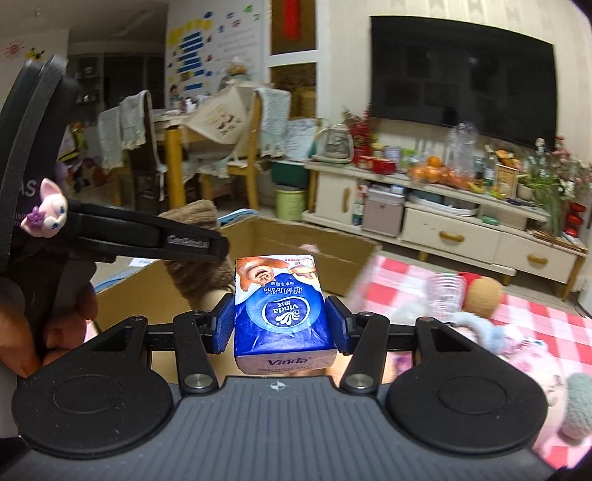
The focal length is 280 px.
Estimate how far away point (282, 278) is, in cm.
13.5
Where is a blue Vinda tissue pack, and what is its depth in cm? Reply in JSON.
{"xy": [282, 333], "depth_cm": 11.3}
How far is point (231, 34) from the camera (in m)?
2.03
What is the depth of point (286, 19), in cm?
171.4
